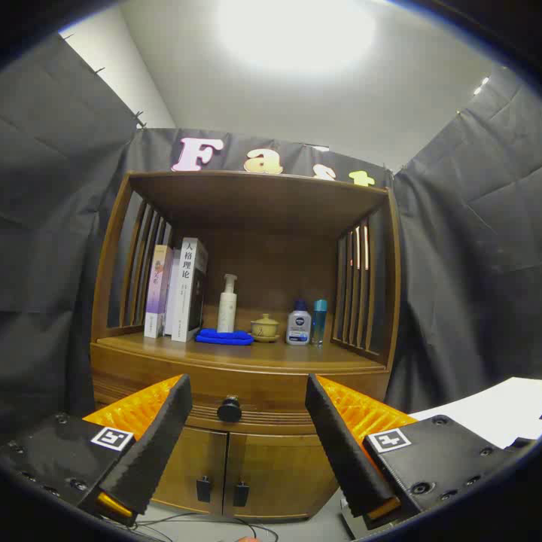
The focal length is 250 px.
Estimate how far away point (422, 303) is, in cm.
100.2
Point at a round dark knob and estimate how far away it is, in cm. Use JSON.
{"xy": [229, 410], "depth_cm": 31.5}
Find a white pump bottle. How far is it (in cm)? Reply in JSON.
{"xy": [226, 303], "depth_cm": 63.4}
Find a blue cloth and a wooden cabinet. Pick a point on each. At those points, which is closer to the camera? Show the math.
Blue cloth: pixel (224, 336), depth ≈ 56.5 cm
Wooden cabinet: pixel (243, 361), depth ≈ 40.4 cm
Comparison: 40.4 < 56.5
Answer: wooden cabinet
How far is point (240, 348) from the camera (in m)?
0.532
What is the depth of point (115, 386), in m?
0.350
